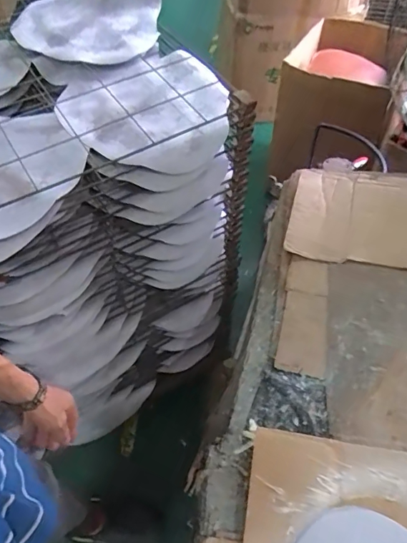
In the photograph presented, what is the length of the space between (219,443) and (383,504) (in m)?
0.240

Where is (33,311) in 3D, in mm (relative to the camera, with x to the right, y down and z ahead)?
(-311, 73, 815)

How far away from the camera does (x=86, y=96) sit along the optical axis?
0.859 meters

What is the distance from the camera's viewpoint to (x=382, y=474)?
63.5cm

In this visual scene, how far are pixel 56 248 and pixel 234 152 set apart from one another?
14.86 inches

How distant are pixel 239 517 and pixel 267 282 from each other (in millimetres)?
422

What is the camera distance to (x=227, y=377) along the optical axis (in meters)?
1.509

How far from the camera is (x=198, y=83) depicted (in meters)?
0.857

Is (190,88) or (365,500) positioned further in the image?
(190,88)

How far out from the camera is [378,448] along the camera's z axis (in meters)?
0.662

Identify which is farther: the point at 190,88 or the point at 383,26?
the point at 383,26

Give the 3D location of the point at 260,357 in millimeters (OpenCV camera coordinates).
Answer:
(99, 149, 786)

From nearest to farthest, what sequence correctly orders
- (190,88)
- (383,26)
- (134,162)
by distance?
(134,162)
(190,88)
(383,26)

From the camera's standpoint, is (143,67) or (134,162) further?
(143,67)

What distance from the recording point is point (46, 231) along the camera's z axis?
0.745m

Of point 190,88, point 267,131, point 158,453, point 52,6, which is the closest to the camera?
point 190,88

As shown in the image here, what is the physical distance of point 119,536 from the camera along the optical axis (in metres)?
1.234

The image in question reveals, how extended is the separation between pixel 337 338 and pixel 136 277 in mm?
449

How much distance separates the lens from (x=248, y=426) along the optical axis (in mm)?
711

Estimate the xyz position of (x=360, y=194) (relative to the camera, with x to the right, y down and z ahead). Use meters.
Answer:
(0.337, -0.165, 0.982)

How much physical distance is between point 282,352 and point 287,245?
233 mm

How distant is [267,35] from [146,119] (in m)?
1.758

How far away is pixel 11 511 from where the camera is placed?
1.568 feet
